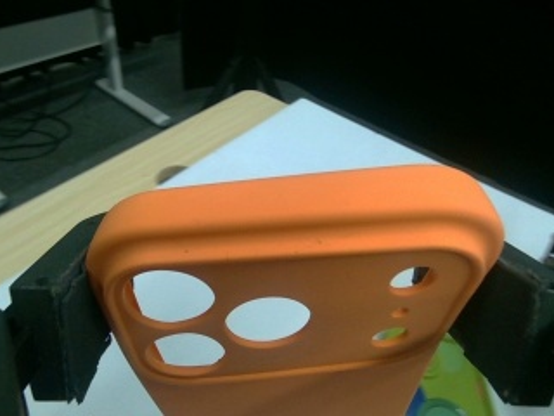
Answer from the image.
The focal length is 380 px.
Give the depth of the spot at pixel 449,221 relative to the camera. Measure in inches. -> 2.5 inches
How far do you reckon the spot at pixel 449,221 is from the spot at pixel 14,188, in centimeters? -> 153.2 centimeters
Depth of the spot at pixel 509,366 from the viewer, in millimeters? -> 73 millimeters
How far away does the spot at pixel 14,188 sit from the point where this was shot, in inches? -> 49.3 inches
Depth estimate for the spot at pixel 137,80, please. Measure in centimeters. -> 185.5 centimeters
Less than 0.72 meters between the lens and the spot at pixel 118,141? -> no
